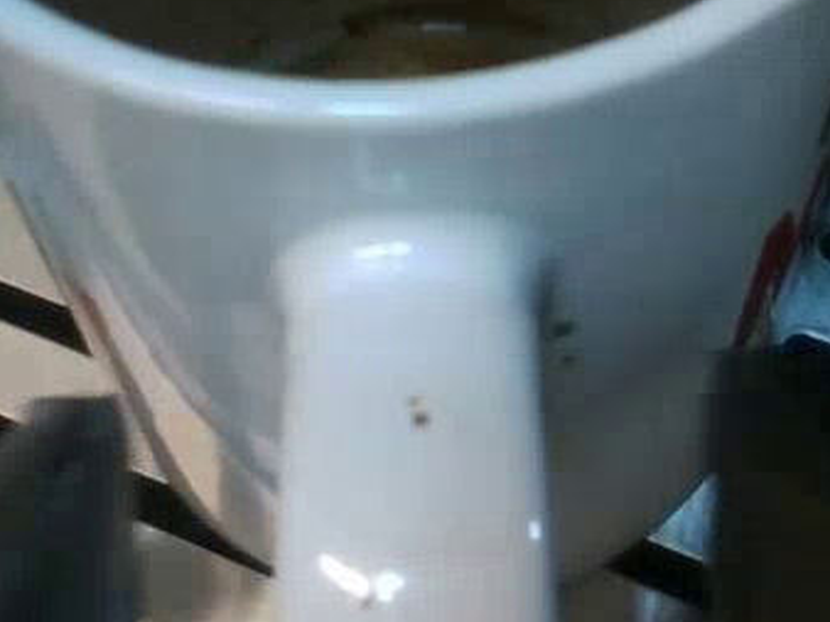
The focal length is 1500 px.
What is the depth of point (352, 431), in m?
0.093
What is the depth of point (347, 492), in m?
0.091
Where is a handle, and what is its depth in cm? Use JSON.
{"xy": [413, 510], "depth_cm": 8.9}
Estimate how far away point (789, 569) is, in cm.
10.9
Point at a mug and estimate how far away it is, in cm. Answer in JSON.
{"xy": [330, 141], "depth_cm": 9.4}
